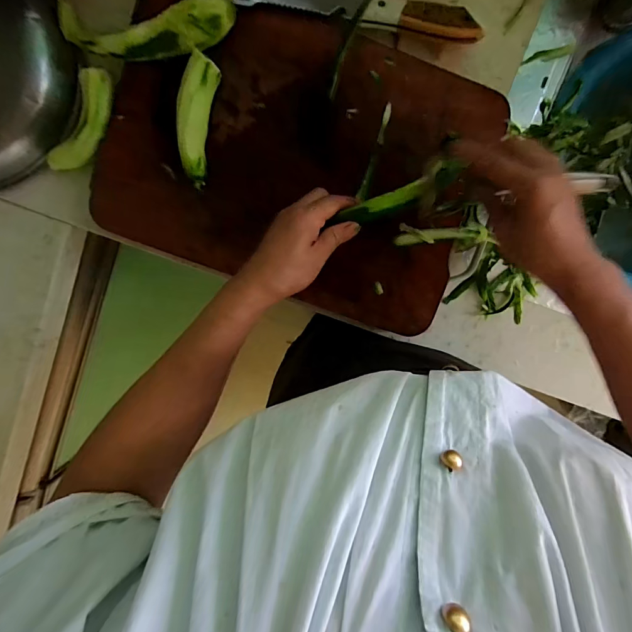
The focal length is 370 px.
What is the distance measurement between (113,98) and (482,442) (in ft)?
1.532

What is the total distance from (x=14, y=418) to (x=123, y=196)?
0.313 metres

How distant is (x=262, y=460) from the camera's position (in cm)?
20.1

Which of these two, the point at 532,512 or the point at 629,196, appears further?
the point at 629,196

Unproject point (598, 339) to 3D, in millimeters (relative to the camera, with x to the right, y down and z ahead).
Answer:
(218, 18, 257)

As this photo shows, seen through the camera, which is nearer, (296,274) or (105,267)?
(296,274)

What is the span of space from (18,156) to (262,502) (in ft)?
1.513

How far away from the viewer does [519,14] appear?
1.186 ft

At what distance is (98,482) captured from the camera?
0.281 m

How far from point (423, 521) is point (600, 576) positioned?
75 millimetres

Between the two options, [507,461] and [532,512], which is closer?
[532,512]

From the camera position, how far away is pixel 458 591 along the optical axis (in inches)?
5.99

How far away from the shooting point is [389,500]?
178 mm

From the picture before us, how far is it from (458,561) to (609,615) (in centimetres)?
5.7

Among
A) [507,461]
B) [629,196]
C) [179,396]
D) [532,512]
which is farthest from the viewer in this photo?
[629,196]

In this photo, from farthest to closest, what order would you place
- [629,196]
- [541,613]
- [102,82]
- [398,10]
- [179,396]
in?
[629,196] > [102,82] > [398,10] > [179,396] > [541,613]

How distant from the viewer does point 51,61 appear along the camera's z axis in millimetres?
409

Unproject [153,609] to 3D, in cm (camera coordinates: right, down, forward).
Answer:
(-6.1, 11.4, 15.9)

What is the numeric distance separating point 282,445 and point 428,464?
0.077m

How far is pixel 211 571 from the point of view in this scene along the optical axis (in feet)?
0.549

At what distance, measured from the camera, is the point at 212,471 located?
0.206m

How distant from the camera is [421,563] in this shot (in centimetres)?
15.7

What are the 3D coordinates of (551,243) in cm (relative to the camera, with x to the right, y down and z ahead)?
(17.5, -5.4, 25.0)
